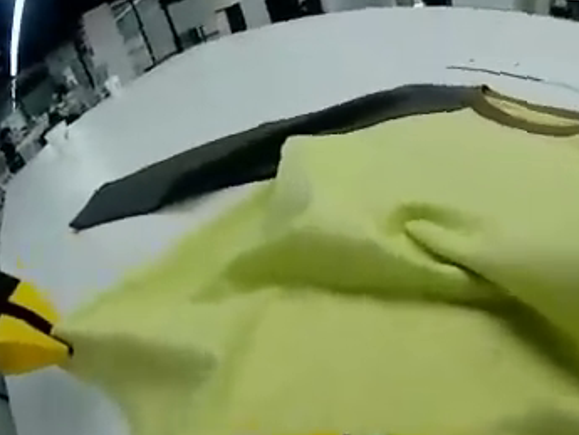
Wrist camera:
depth to the shirt at (474,274) (centimeters): 14
point (140,113) distance from the shirt at (474,274) (centimeters): 77
closer: point (143,363) or point (212,110): point (143,363)
nearest to cam (point (140,113)|point (289,301)): point (289,301)
which farther point (447,71) vs point (504,286): point (447,71)
